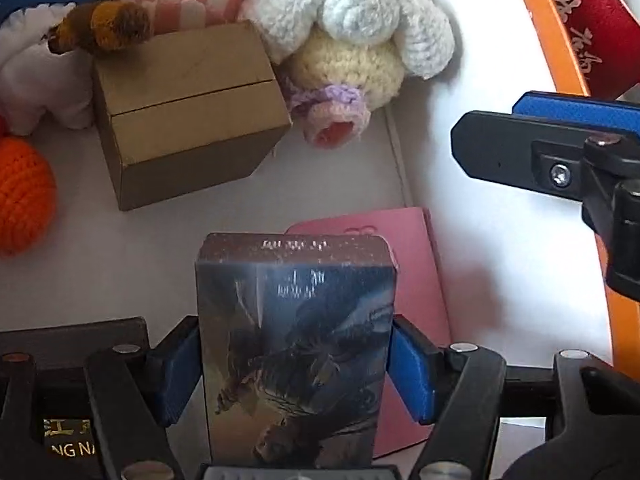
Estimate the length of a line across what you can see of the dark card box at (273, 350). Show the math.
Actual span ≈ 4.7 cm
Opposite edges: (201, 349), (387, 352)
Span in the image = √((387 - 201)² + (352 - 349)²) = 186 px
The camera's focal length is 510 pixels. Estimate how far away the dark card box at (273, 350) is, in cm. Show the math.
Distance = focal length · actual span / span in the image = 510 · 4.7 / 186 = 12.9 cm
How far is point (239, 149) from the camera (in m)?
0.17
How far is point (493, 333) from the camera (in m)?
0.19
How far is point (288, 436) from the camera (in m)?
0.13
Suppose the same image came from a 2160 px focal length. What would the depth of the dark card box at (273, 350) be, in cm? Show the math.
Distance = focal length · actual span / span in the image = 2160 · 4.7 / 186 = 54.6 cm
